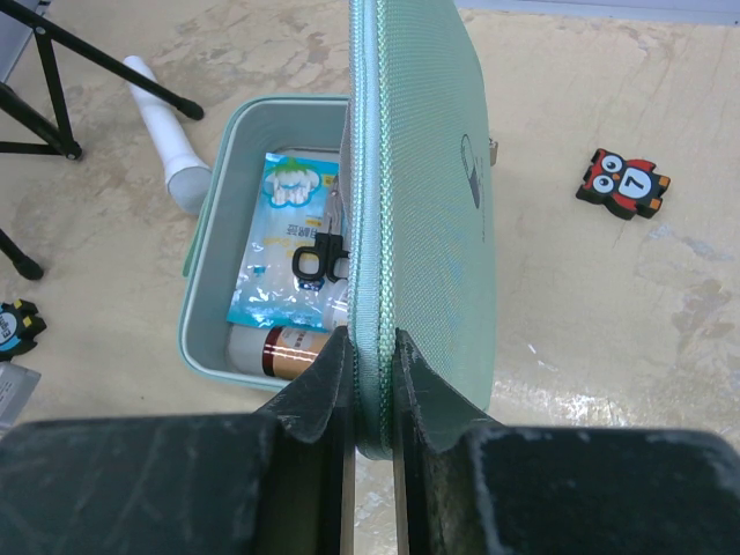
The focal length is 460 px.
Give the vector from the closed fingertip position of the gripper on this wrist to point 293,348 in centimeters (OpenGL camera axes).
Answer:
(-6.8, -3.3, -21.6)

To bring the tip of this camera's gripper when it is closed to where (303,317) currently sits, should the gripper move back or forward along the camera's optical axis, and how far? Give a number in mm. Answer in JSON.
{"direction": "forward", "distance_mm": 255}

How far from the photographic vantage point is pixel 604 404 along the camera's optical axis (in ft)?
1.22

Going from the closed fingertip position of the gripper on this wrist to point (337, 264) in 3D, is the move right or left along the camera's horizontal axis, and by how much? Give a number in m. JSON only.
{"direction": "left", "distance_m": 0.037}

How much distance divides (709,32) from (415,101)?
500 mm

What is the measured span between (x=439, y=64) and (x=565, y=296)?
0.28 metres

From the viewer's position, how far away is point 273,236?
42.6cm

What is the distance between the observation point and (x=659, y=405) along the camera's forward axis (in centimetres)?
36.7

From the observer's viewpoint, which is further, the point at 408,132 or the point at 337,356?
the point at 408,132

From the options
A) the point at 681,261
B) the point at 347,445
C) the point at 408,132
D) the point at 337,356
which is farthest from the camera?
the point at 681,261

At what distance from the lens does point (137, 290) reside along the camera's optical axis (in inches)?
18.08

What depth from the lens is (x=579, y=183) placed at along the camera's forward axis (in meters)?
0.43

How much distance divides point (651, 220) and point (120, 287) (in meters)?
0.52

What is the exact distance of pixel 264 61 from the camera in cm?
53.0

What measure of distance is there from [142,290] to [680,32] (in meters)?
0.62

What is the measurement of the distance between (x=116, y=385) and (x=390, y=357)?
0.41 meters

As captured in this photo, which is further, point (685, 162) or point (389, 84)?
point (685, 162)

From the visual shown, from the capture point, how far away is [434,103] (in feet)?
0.56

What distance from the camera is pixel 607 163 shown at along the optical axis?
41.7 cm

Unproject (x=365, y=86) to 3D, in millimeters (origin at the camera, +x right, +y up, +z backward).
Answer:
(-4, 56, -128)

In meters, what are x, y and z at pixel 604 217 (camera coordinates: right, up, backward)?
(0.209, 0.062, -0.421)

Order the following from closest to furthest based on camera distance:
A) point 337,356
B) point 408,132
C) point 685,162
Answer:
point 337,356 → point 408,132 → point 685,162

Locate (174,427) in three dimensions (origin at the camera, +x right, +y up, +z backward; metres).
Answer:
(-0.015, -0.011, -0.034)

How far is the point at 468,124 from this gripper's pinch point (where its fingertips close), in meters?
0.12

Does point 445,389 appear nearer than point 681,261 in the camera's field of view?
Yes

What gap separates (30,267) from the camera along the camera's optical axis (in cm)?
46.5

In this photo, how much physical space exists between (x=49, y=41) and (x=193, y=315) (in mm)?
275
